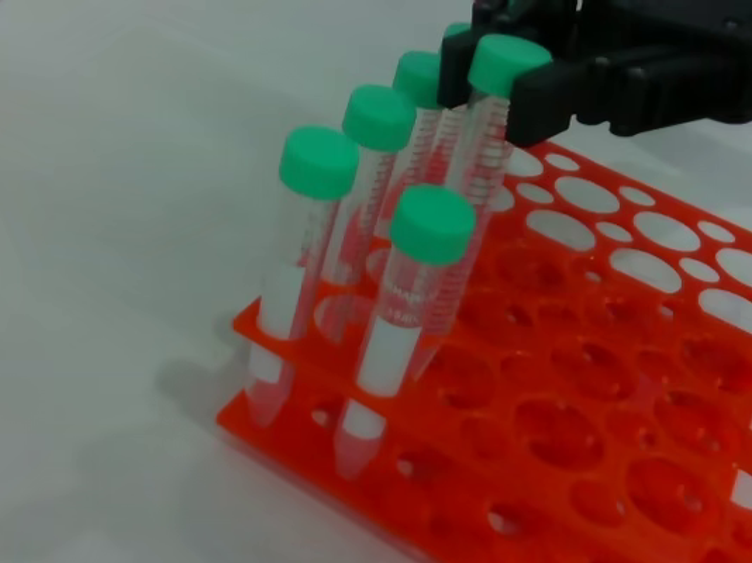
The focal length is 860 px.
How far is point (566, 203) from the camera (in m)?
0.358
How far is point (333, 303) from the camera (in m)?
0.280
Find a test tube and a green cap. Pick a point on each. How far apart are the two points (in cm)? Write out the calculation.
Test tube: pixel (318, 161), depth ≈ 22.1 cm
Green cap: pixel (431, 231), depth ≈ 21.1 cm
Offset across the image ≈ 3.4 cm
Depth offset = 22.1 - 21.1 = 1.0 cm
Straight-line distance = sqrt(offset across the image^2 + depth offset^2) = sqrt(3.4^2 + 1.0^2) = 3.5 cm
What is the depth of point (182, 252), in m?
0.371
